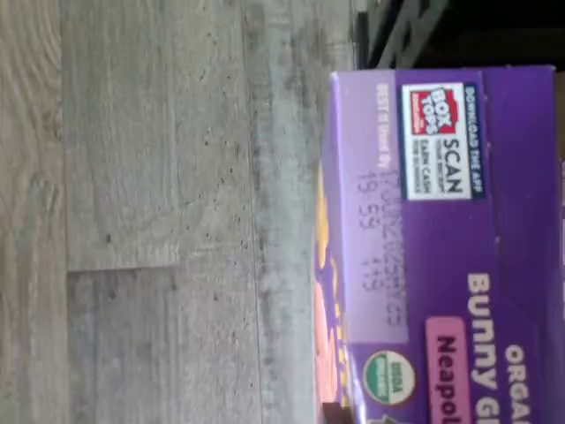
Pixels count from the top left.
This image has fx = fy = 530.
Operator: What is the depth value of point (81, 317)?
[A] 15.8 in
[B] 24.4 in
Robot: [A]
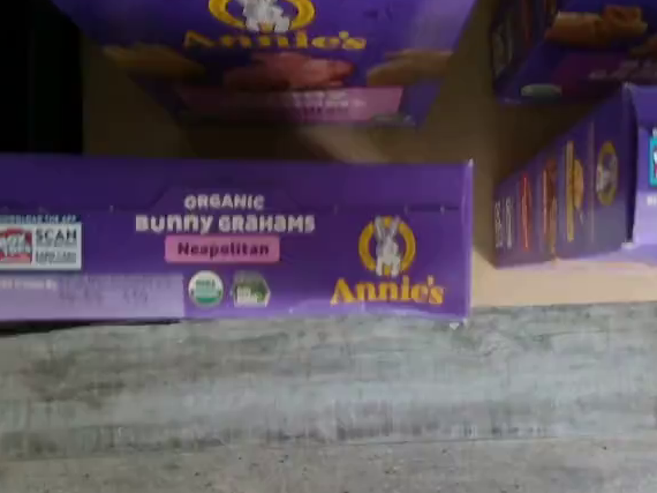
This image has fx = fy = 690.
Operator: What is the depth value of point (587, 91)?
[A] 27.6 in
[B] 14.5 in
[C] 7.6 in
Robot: [B]
